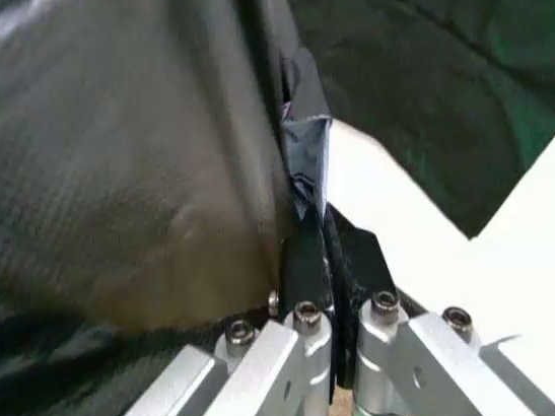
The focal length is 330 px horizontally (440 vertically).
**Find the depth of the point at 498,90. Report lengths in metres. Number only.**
0.270

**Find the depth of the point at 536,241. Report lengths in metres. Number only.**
0.346

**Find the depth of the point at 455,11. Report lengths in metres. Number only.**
0.267

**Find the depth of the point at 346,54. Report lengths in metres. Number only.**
0.340

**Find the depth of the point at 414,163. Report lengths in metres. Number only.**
0.349

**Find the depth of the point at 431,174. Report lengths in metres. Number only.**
0.340

